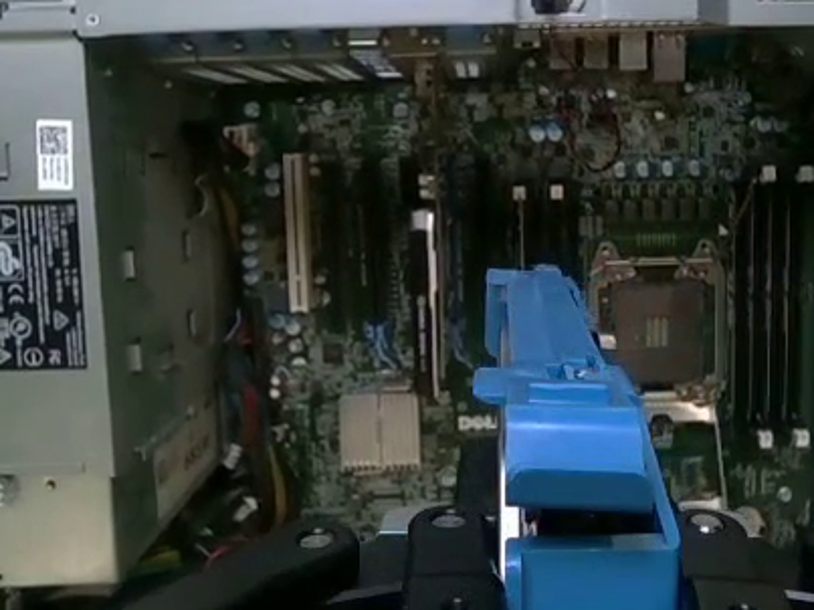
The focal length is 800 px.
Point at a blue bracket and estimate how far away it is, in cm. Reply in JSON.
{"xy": [590, 596], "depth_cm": 10.6}
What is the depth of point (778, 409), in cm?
45.0
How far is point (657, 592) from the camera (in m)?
0.105
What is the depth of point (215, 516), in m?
0.423
